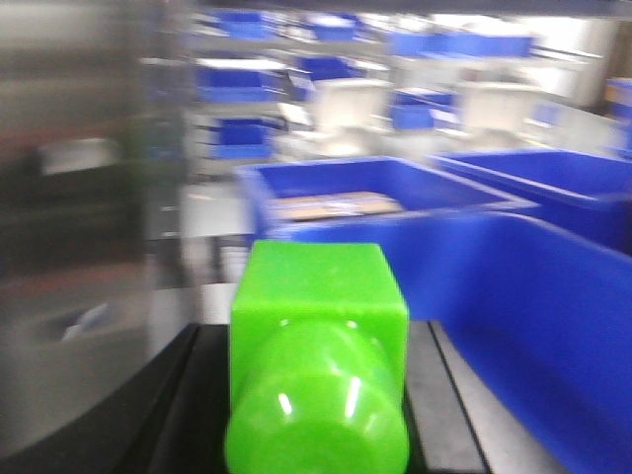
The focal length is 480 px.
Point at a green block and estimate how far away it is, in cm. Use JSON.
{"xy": [316, 280], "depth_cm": 9.9}
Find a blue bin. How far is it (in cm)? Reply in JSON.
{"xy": [533, 295], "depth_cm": 58.0}
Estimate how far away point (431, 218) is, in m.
0.608
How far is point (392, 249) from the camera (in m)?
0.590
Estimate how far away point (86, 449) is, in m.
0.071
